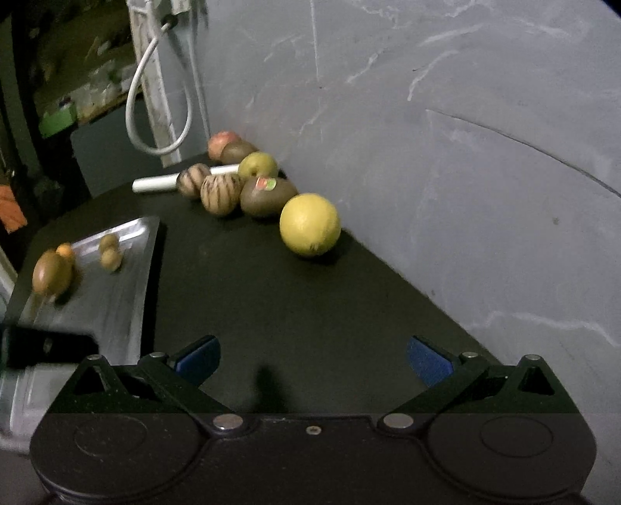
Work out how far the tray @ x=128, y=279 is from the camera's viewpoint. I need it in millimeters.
270 mm
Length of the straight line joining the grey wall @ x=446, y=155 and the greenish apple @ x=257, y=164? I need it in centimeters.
24.6 cm
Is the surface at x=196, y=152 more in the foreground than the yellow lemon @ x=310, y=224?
no
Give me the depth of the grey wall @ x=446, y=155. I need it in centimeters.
16.6 cm
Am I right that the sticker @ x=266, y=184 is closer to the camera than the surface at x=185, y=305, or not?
no
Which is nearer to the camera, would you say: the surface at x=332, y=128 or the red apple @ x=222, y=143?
the surface at x=332, y=128
